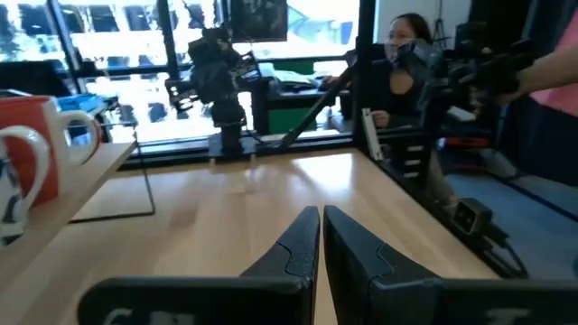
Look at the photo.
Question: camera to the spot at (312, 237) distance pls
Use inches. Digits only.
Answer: 3.1

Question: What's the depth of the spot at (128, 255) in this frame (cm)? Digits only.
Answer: 45.9

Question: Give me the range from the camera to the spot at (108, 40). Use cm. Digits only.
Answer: 290.3

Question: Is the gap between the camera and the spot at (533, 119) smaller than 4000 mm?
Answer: Yes

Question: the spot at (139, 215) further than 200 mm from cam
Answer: Yes

